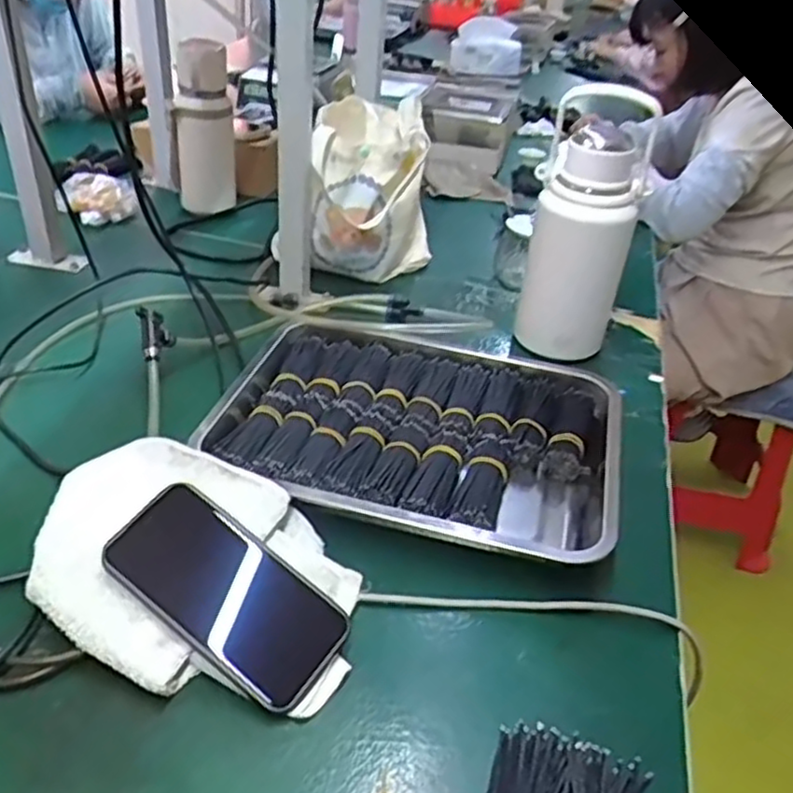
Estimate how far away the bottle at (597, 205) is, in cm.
79.2
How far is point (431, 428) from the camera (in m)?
0.636
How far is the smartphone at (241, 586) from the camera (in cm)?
48.5
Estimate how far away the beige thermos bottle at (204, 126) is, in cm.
102.2
